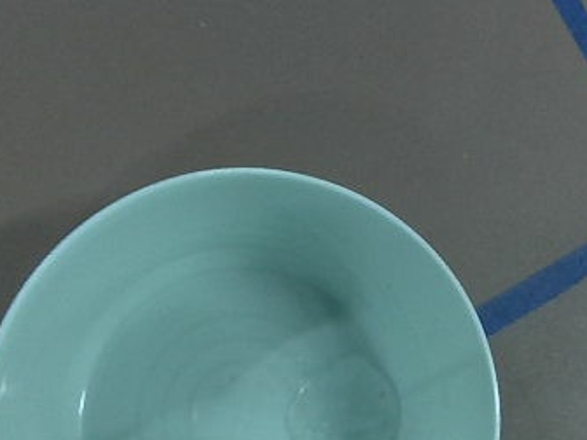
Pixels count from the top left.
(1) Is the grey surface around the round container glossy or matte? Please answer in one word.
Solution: Matte
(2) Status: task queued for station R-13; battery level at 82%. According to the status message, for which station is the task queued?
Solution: Station R-13
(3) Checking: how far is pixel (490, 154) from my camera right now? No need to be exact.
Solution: 26cm
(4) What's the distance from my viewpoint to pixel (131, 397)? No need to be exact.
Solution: 22cm
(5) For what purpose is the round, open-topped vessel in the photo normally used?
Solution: It is normally used to hold food or drink.
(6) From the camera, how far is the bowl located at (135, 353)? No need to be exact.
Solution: 23cm
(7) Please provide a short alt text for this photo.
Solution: Turquoise bowl on a grey surface
